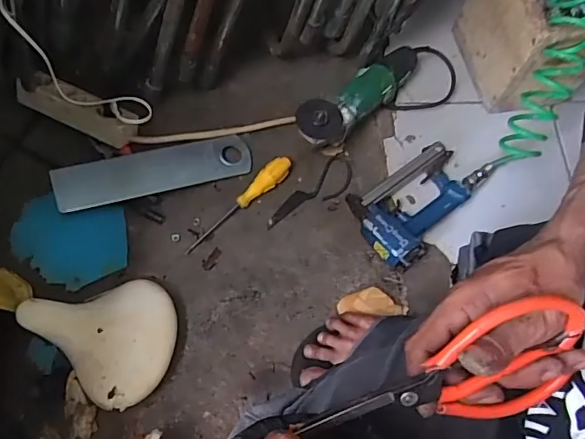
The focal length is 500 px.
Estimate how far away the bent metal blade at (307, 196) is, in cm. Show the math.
Opposite edges: (269, 229), (345, 155)
Actual span across the line of sight ≈ 17.2 cm
Apparent span = √((345 - 269)² + (229 - 155)²) = 106 px
Depth = focal length · actual span / apparent span = 500 · 17.2 / 106 = 81.1 cm
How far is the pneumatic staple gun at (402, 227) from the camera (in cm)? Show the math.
Opposite edges: (495, 161), (400, 267)
Actual span across the line of sight ≈ 22.3 cm
Apparent span = √((495 - 400)² + (267 - 161)²) = 142 px
Depth = focal length · actual span / apparent span = 500 · 22.3 / 142 = 78.5 cm
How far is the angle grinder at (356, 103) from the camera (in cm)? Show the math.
Opposite edges: (298, 129), (418, 59)
Actual span across the line of sight ≈ 22.8 cm
Apparent span = √((418 - 298)² + (129 - 59)²) = 139 px
Depth = focal length · actual span / apparent span = 500 · 22.8 / 139 = 82.0 cm
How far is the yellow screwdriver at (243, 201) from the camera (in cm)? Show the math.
Opposite edges: (285, 156), (188, 254)
Actual span across the line of sight ≈ 21.4 cm
Apparent span = √((285 - 188)² + (254 - 156)²) = 138 px
Depth = focal length · actual span / apparent span = 500 · 21.4 / 138 = 77.5 cm
